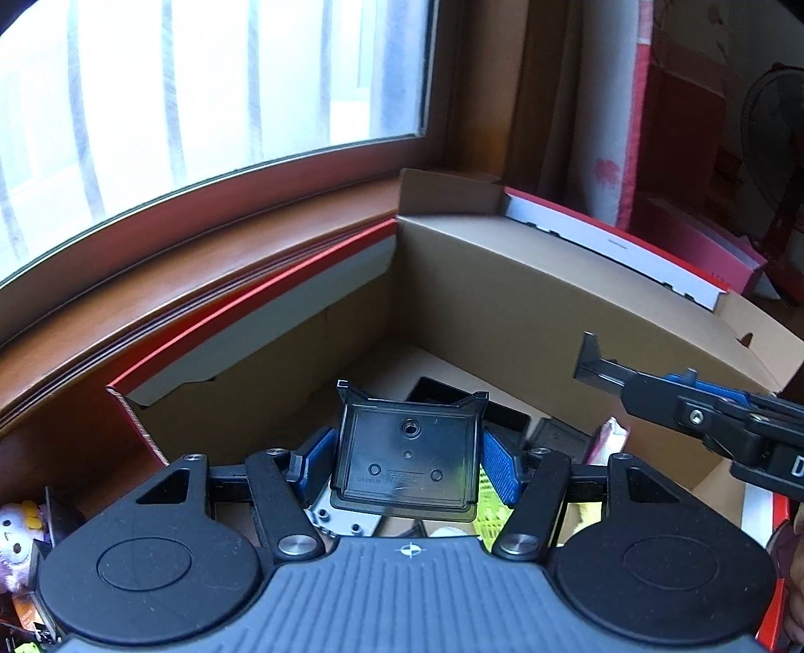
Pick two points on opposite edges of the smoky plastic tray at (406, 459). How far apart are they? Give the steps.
Physical size ≈ 5.0 cm
Edge pixels: (338, 445), (479, 457)
Size in the image = sqrt((479 - 338)^2 + (457 - 445)^2) = 142 px
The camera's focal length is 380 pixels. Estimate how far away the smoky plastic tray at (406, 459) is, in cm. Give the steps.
Depth = focal length * physical size / size in the image = 380 * 5.0 / 142 = 13.4 cm
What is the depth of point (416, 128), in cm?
45.3
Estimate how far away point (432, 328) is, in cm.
33.7
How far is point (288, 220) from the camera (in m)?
0.335
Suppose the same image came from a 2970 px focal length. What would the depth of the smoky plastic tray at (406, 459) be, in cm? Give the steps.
Depth = focal length * physical size / size in the image = 2970 * 5.0 / 142 = 104.6 cm
